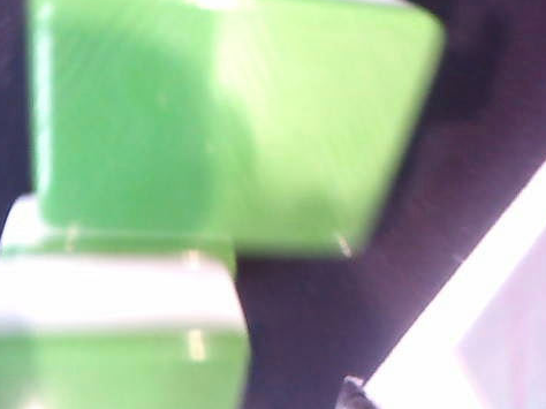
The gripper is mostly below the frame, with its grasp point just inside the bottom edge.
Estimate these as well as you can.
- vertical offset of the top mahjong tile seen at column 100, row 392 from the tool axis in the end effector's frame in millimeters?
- Up 12 mm
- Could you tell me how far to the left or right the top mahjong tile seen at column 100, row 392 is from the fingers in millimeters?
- Left 6 mm
